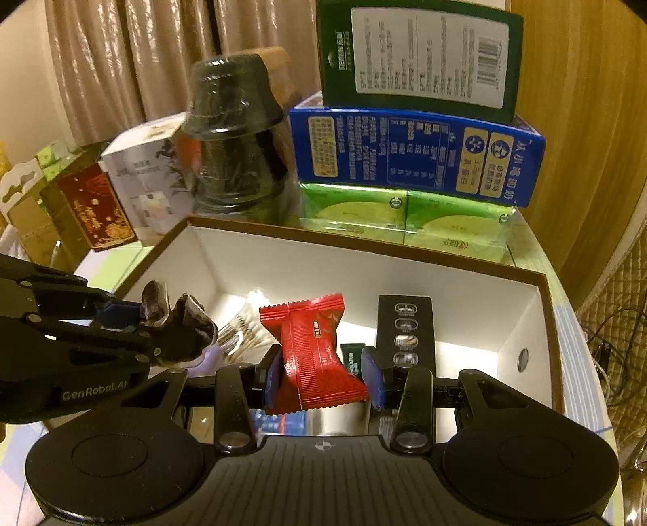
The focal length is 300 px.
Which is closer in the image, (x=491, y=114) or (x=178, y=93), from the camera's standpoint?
(x=491, y=114)

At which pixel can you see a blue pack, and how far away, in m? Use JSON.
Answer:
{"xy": [283, 421], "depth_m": 0.221}

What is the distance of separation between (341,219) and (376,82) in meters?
0.171

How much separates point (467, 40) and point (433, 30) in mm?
33

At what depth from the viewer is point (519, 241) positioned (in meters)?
0.392

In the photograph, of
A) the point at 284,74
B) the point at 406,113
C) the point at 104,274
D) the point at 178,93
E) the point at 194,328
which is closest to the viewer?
the point at 194,328

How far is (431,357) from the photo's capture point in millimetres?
198

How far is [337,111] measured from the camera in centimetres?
27.5

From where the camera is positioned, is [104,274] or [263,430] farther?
[104,274]

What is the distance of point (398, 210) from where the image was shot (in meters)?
0.337

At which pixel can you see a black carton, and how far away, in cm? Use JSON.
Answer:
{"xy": [404, 328], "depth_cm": 21.6}

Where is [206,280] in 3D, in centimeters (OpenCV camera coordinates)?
(-13.7, 0.0, 33.7)

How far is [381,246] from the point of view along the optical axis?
0.758ft

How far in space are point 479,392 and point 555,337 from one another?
5.54 inches

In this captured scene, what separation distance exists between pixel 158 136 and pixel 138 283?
8.18 inches

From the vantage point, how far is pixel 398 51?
21.8 cm

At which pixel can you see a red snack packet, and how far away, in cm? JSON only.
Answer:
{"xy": [318, 348], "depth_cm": 13.3}

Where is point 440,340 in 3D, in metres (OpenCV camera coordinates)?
(0.120, 0.061, 0.287)

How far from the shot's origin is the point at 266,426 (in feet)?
0.715

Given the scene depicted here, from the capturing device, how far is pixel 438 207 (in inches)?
12.47
